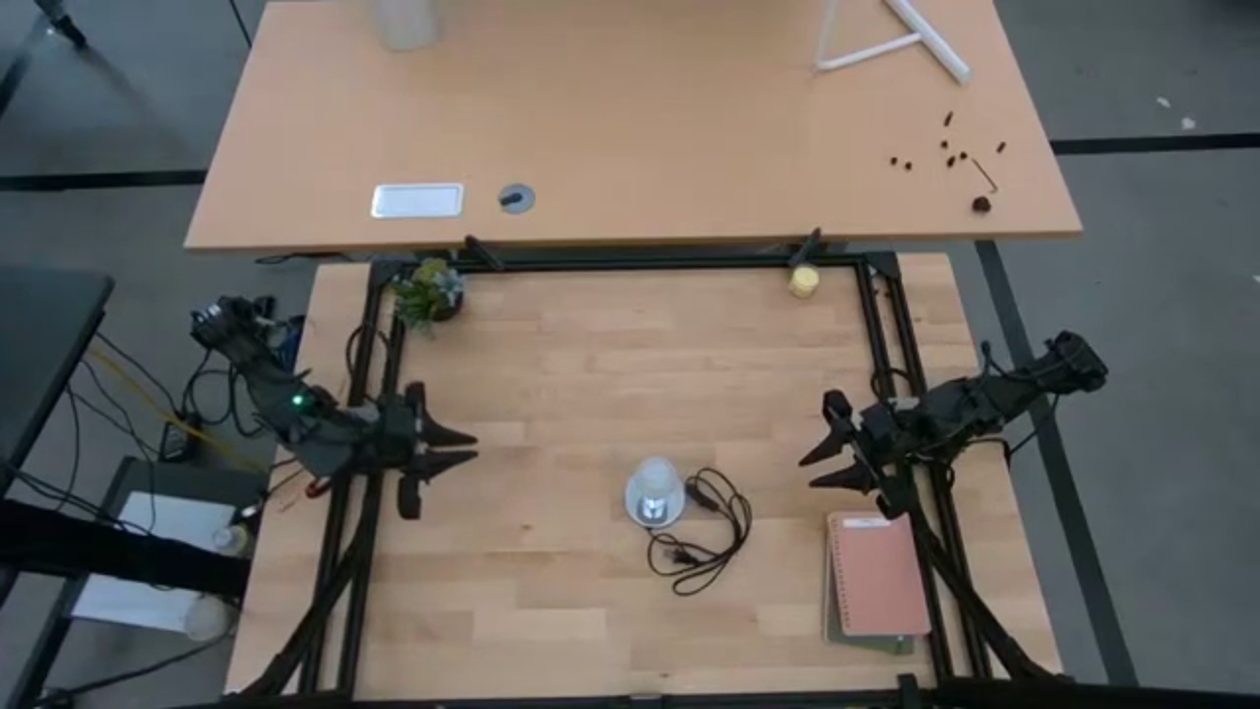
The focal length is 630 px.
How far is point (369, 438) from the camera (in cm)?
82.1
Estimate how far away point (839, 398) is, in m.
0.884
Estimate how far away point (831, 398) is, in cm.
88.7
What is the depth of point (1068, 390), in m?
0.959
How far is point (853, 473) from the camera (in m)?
0.831
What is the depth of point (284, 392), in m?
0.814
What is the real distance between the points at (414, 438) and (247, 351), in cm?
25.3
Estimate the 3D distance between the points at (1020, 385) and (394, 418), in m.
0.842
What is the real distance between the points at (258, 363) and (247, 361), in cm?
1.7
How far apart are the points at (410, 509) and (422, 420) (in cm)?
12.9
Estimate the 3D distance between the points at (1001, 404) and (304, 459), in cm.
89.1
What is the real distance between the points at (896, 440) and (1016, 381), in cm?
23.2
